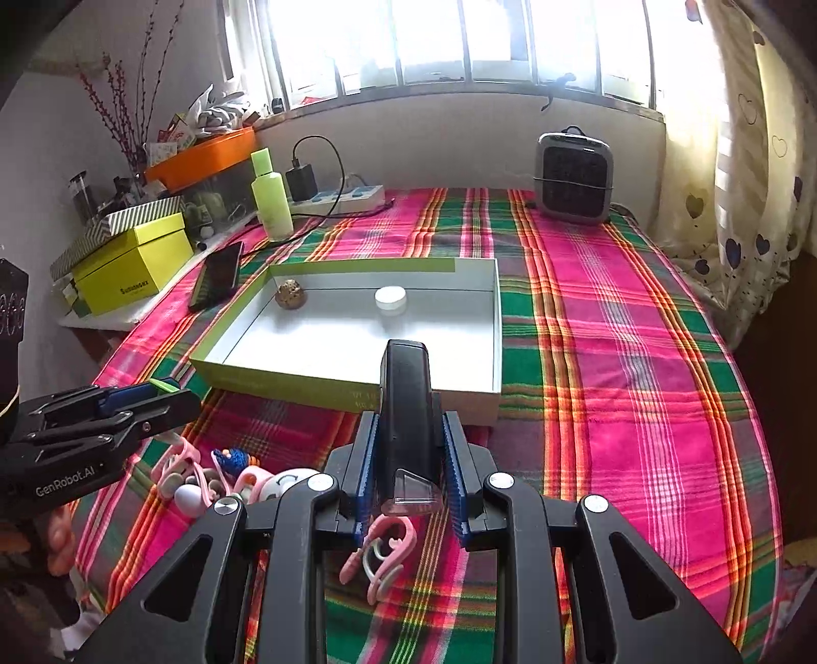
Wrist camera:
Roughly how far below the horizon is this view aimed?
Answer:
41 degrees
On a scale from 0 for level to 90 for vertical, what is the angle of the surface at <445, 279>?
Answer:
85 degrees
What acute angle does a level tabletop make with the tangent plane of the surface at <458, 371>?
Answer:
1 degree
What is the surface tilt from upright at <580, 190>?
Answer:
3 degrees
